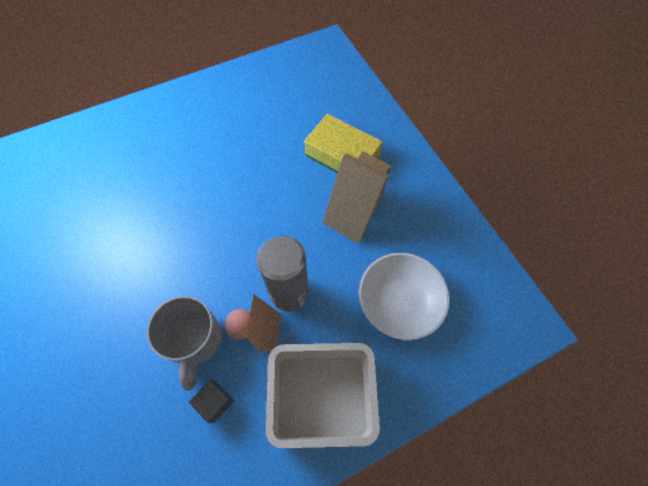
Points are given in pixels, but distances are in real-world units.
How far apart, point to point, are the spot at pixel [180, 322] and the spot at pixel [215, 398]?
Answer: About 11.8 cm
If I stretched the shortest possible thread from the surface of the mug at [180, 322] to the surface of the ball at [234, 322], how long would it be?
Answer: About 0.7 cm
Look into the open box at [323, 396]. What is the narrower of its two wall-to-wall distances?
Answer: About 8.9 cm
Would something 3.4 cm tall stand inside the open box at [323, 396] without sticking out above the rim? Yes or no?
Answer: Yes
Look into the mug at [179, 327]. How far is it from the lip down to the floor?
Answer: About 6.0 cm
